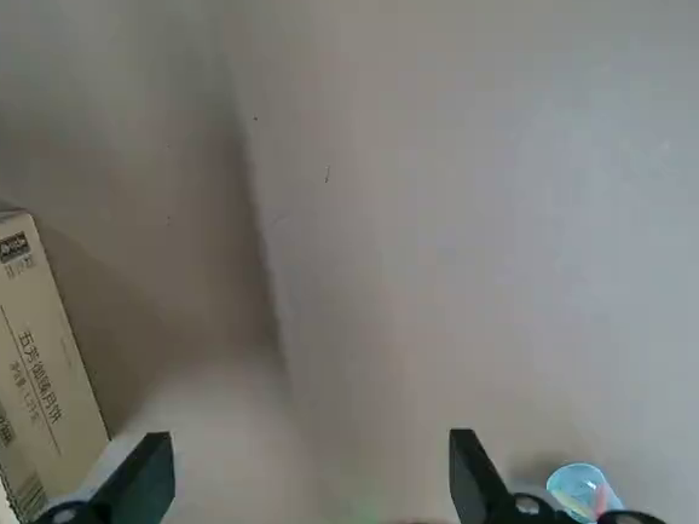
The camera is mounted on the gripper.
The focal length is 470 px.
how far apart the surface at [654, 335] and the box at [9, 362]
75.0 centimetres
how far apart the surface at [591, 390] and the surface at [51, 168]
72.6 centimetres
how far apart the surface at [471, 360] and the surface at [578, 180]
25.3 centimetres
how far apart the surface at [4, 150] and the surface at [18, 137]
2.5 centimetres
